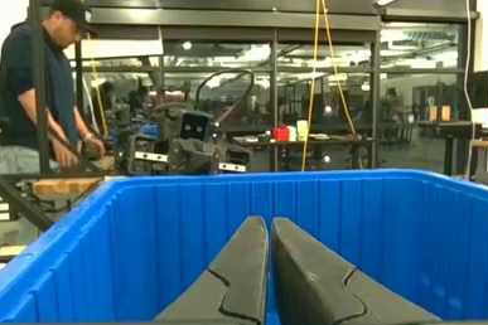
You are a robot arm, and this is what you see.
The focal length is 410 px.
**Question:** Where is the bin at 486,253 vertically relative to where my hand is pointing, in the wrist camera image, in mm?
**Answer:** down by 182 millimeters

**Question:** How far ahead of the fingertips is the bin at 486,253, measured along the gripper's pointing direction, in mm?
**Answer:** 272 millimeters

